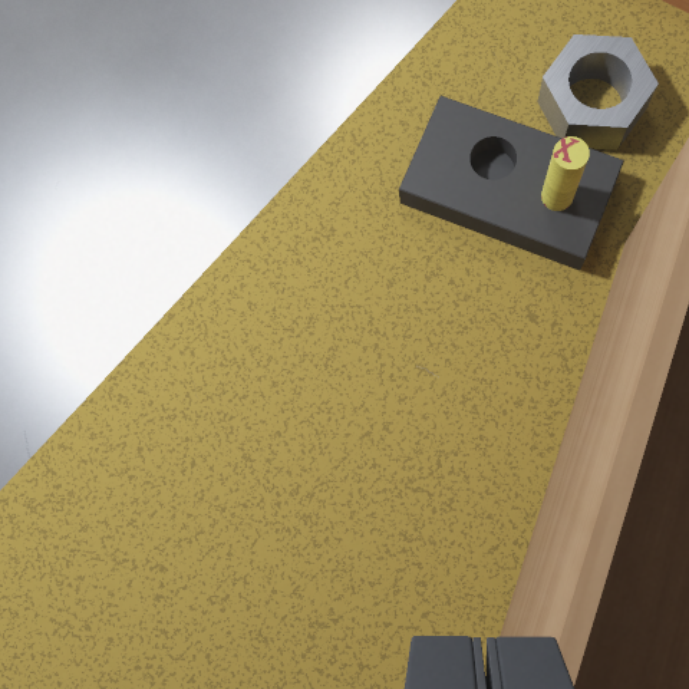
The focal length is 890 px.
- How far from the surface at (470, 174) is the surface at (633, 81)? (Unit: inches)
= 2.9
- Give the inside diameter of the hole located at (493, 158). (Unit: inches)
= 0.7
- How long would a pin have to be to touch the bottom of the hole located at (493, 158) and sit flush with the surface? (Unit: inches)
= 0.5
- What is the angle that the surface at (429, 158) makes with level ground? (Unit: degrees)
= 0
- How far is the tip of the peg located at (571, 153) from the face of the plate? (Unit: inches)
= 1.5
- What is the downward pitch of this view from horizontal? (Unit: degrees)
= 76
